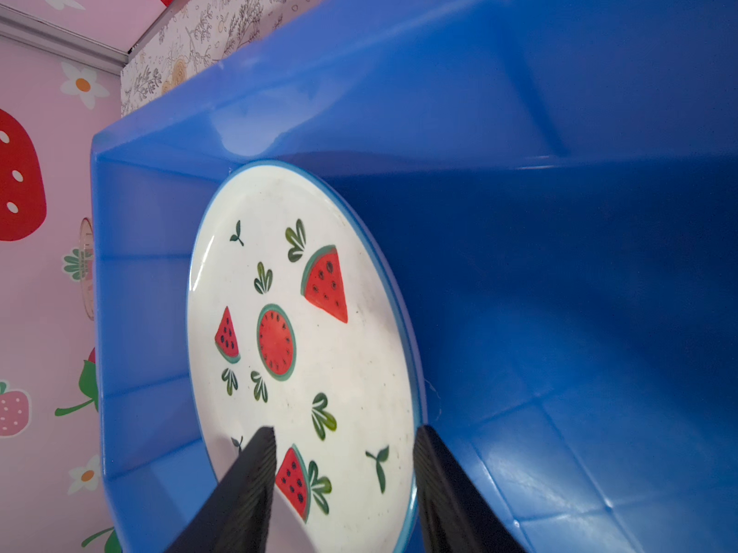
depth at point <211, 272> (inches): 9
distance camera to point <211, 359> (inches): 9
foreground pick, point <495, 364> vs point <264, 95>: point <264, 95>
point <172, 127> range from camera (inches): 5
depth to point <427, 329> (inches): 6
estimated 3D distance, point <211, 272> to point <264, 95> (inches): 6
